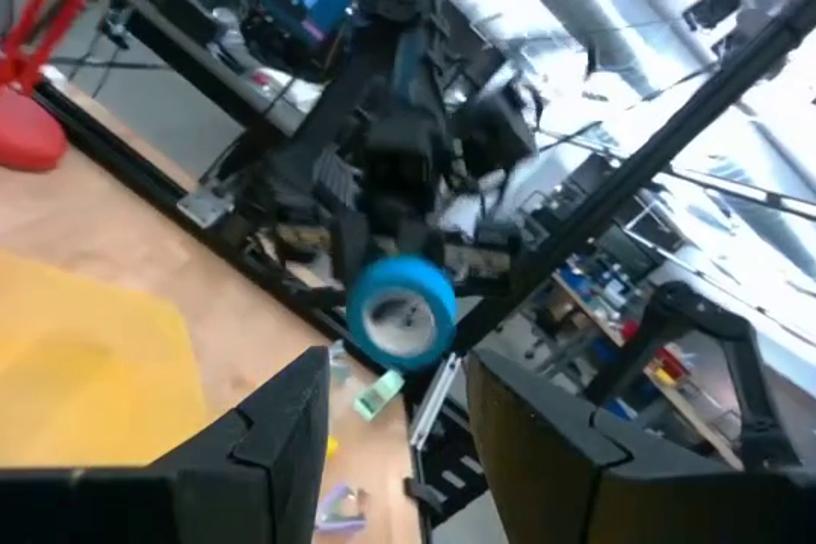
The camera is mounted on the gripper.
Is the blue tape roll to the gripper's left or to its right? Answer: Right.
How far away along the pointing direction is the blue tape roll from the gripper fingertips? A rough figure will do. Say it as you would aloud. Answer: One hundred sixty-two millimetres.
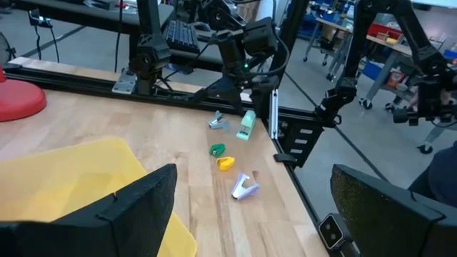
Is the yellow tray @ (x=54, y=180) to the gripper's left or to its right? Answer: Left.
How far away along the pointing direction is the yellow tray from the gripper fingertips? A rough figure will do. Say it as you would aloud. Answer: Two hundred nineteen millimetres.
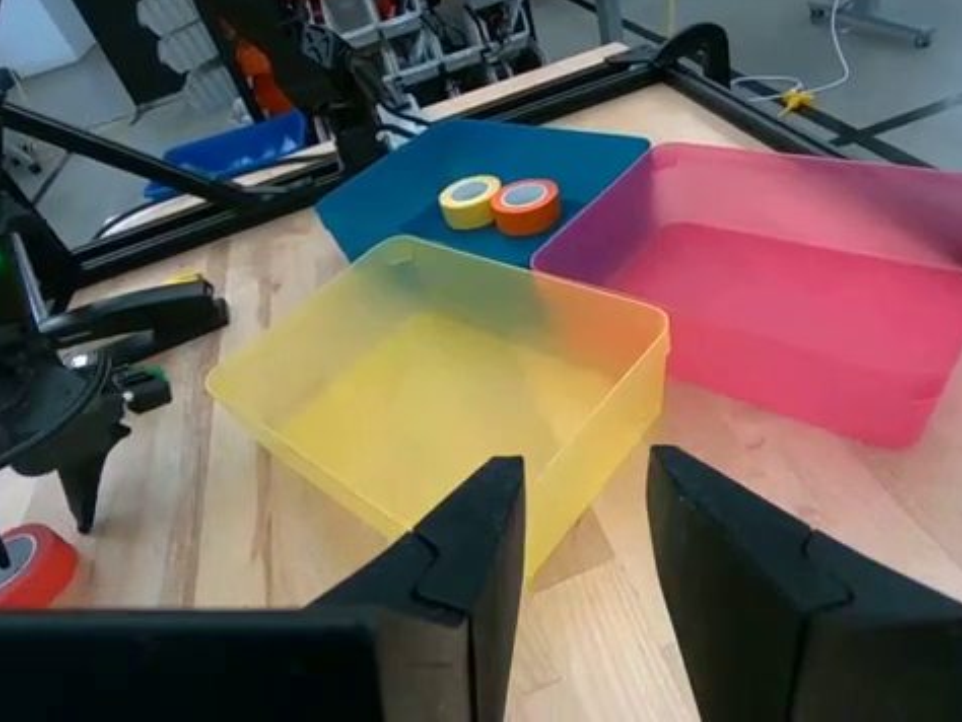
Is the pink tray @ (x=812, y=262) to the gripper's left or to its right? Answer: Right.
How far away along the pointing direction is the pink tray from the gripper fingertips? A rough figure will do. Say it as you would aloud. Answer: Three hundred seventy-eight millimetres.
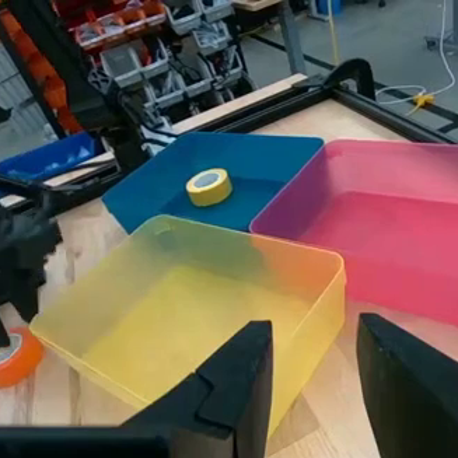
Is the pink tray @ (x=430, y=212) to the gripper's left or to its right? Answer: Right.
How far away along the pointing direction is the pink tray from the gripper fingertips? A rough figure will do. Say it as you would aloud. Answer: Three hundred eighty-nine millimetres.
